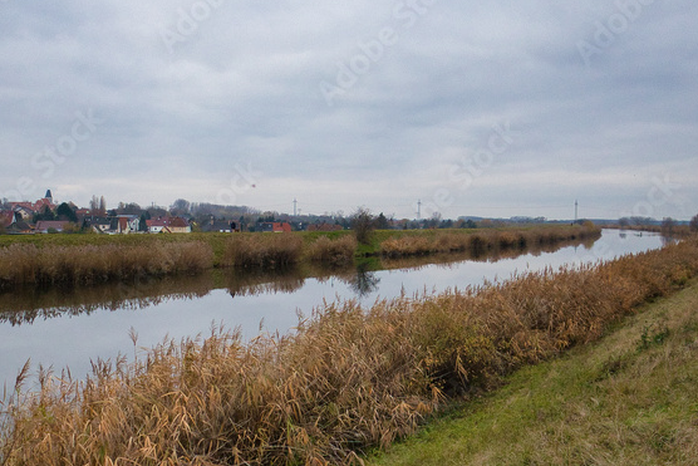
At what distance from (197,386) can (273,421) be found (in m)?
1.04

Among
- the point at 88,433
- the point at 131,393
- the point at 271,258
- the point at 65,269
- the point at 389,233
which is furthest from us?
the point at 389,233

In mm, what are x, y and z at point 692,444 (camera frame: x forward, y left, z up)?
(4548, -2916, -1820)

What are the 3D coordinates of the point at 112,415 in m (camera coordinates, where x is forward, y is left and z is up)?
(4.85, 2.43, -1.87)

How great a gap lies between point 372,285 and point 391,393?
15.9 m

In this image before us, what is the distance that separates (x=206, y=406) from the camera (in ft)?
18.3

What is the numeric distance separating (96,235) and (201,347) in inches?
1112

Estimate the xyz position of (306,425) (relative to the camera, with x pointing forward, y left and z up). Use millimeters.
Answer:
(6324, 570, -2474)

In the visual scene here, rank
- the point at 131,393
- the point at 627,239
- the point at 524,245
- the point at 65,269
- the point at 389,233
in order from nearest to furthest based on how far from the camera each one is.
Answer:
1. the point at 131,393
2. the point at 65,269
3. the point at 389,233
4. the point at 524,245
5. the point at 627,239

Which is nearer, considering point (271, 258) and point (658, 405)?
point (658, 405)

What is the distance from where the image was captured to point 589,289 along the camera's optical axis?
1325 cm

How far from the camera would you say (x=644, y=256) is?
23416mm

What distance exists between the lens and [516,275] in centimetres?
1469

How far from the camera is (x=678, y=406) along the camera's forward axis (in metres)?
5.76

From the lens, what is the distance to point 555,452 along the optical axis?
496 centimetres

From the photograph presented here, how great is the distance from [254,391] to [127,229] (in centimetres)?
5160

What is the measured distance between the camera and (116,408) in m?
4.95

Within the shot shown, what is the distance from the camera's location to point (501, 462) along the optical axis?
4.95m

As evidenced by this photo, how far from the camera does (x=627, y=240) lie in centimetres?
7528

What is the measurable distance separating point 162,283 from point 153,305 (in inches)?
248

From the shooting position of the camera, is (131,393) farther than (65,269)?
No

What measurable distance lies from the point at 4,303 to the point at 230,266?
14422 mm
